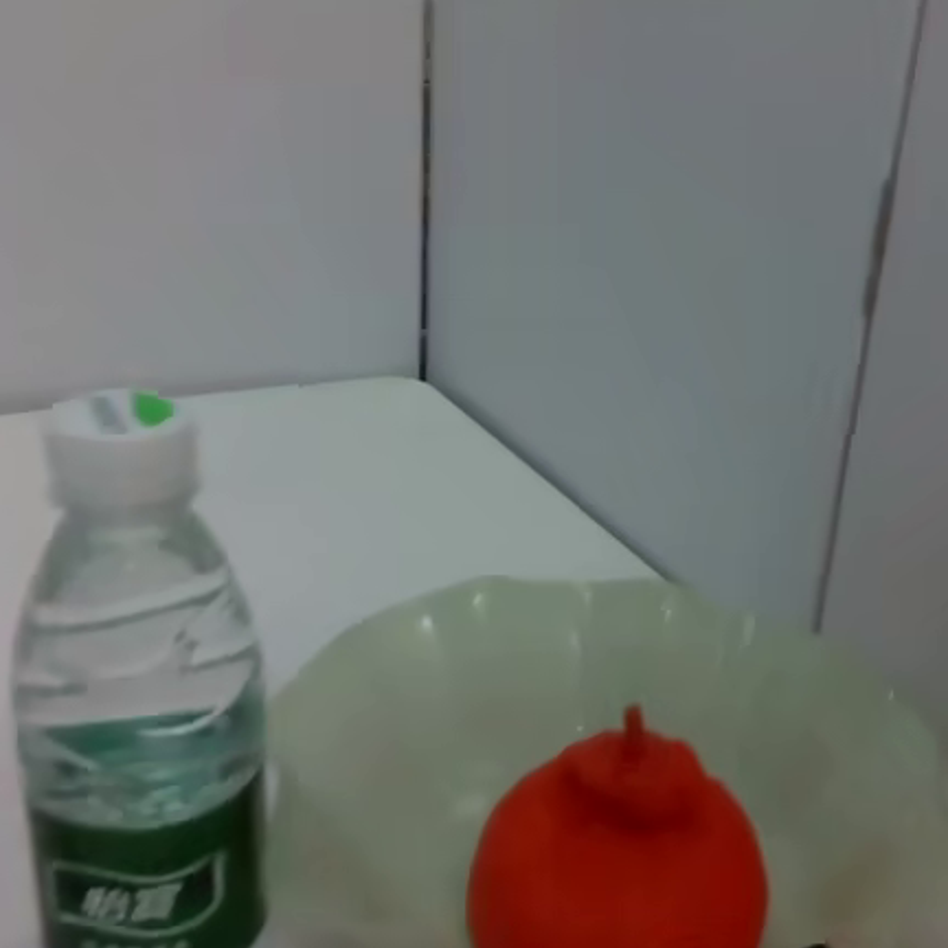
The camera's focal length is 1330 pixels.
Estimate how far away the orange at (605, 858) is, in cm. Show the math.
Real span ≈ 8.4 cm
Opposite edges: (467, 891), (752, 825)
Span in pixels = √((752 - 467)² + (891 - 825)²) = 293 px
Depth = focal length × real span / span in pixels = 1330 × 8.4 / 293 = 38.1 cm
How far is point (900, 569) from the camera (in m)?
0.49
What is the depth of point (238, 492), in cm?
67.7
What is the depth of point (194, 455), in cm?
31.2
